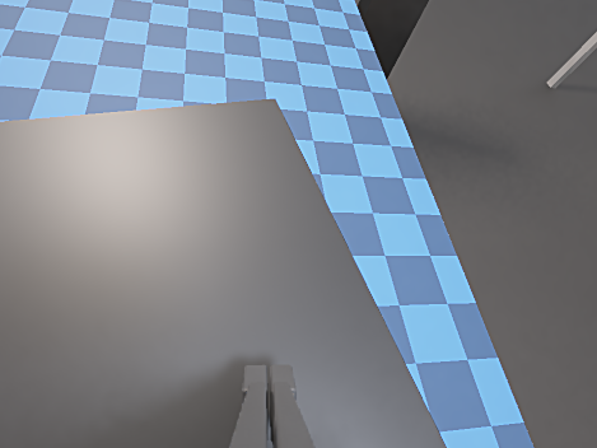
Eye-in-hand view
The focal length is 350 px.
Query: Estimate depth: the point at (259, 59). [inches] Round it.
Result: roughly 13 inches
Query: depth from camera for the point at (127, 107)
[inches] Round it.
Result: roughly 10 inches
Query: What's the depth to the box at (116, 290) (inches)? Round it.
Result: roughly 6 inches
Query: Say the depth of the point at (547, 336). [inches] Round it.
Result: roughly 49 inches
